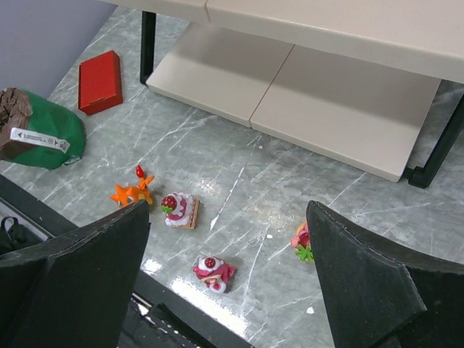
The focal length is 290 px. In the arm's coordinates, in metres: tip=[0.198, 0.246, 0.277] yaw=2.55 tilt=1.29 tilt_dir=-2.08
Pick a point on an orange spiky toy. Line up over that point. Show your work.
Orange spiky toy: pixel (127, 195)
Going straight down, the gripper lands at: (288, 260)
Offset right in the image ≈ -0.222 m
Offset up in the image ≈ 0.092 m
Image right, in the arm's axes = (cos(yaw), sin(yaw)) = (cos(2.55), sin(2.55)) = (-0.830, 0.558)
Image up, in the arm's axes = (-sin(yaw), cos(yaw)) = (-0.558, -0.830)
Move = offset right × image right + offset up × image up = -0.222 × (-0.830, 0.558) + 0.092 × (-0.558, -0.830) = (0.133, -0.200) m
Goal = tip + move = (0.198, 0.246) + (0.133, -0.200) = (0.331, 0.046) m
Distance to move = √(0.133² + (-0.200)²) = 0.240 m
Lined up already (within 0.02 m)? 0.240 ≥ 0.02, so no
